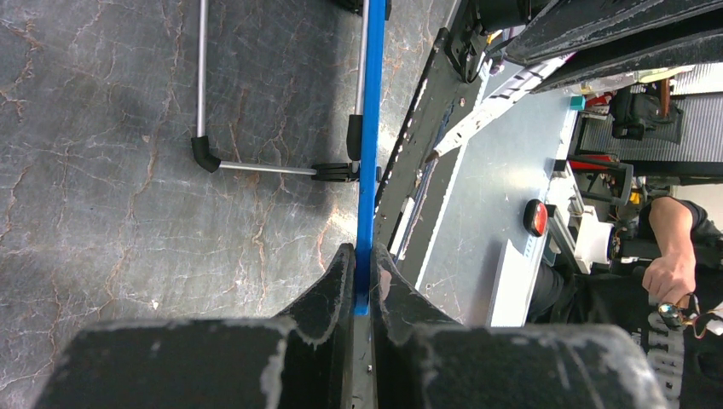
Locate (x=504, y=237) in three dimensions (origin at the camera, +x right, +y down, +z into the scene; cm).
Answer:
(24.2, 5.6, 65.2)

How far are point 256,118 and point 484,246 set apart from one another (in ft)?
1.45

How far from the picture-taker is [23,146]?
183mm

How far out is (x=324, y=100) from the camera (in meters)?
0.32

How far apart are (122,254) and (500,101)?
0.742ft

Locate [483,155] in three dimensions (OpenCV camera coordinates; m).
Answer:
(0.178, -0.077, 0.564)

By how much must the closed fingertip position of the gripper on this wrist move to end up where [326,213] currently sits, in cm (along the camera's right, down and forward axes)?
(-3.6, -1.1, 18.9)

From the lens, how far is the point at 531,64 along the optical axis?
0.508 ft

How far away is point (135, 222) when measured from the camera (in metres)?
0.22

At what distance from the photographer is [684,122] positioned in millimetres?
3596

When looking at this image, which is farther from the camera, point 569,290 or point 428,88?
point 569,290

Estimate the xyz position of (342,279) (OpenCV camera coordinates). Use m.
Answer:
(-0.007, 0.021, 0.106)

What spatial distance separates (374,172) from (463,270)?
0.45m

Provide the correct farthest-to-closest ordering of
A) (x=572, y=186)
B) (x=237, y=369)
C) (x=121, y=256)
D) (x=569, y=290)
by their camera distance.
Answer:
(x=569, y=290)
(x=572, y=186)
(x=121, y=256)
(x=237, y=369)

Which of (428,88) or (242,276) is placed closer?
(242,276)

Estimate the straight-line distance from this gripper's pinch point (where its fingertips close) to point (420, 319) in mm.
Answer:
74

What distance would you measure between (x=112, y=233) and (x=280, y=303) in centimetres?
13.9

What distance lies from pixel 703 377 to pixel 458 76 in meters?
0.88

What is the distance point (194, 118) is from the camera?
0.24m

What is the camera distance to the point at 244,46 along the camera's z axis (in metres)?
0.26

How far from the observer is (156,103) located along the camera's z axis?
0.23m

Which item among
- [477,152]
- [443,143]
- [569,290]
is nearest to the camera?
[443,143]

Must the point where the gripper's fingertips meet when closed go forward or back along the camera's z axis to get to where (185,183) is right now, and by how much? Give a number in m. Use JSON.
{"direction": "forward", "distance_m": 0.093}

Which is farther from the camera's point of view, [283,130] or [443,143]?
[283,130]

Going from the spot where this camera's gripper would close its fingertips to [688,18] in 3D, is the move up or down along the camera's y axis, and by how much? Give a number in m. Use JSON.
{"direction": "up", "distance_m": 0.085}

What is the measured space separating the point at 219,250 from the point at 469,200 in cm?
38.0

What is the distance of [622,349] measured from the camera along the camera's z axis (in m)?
0.04
